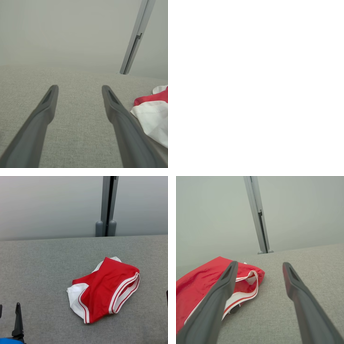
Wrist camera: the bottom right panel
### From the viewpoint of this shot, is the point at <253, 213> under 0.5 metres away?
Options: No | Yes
No

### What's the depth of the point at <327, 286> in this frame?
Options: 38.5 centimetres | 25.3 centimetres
25.3 centimetres

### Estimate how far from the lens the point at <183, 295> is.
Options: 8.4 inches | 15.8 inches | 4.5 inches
8.4 inches

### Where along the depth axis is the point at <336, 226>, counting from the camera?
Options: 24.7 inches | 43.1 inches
24.7 inches

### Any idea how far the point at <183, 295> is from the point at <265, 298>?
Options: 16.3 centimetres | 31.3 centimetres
16.3 centimetres

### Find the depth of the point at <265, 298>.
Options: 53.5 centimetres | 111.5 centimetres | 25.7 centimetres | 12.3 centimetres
25.7 centimetres

